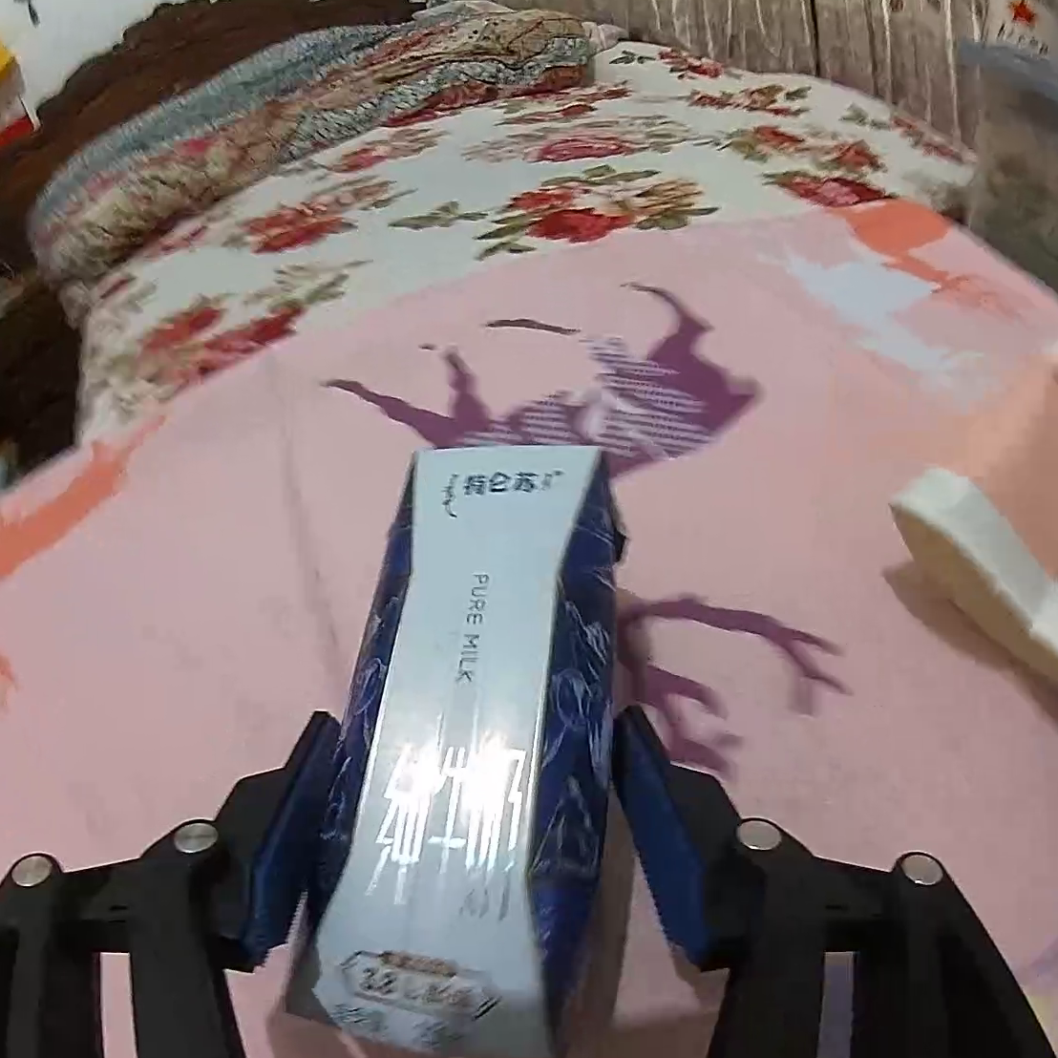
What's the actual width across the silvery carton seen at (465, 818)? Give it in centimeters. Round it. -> About 5 centimeters.
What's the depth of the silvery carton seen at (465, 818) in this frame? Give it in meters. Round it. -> About 0.08 meters.
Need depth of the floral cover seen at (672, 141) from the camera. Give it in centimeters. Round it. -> About 62 centimeters.
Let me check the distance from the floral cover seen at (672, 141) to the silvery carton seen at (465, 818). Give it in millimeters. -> About 888 millimeters.
